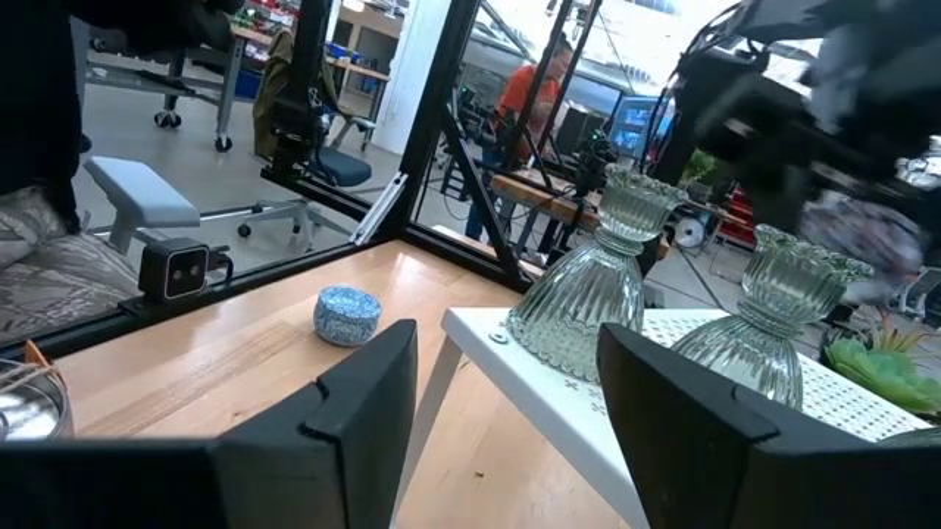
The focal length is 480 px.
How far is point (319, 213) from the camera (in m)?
3.039
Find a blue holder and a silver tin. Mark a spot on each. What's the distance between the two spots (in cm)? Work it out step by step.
Blue holder: at (347, 309), depth ≈ 44.6 cm
Silver tin: at (34, 404), depth ≈ 18.1 cm
Offset in the image plane ≈ 5.4 cm
Depth offset = 44.6 - 18.1 = 26.5 cm
Total distance = √(offset in the image plane² + depth offset²) = √(5.4² + 26.5²) = 27.0 cm
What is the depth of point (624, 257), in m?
0.223
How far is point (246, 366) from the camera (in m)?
0.384
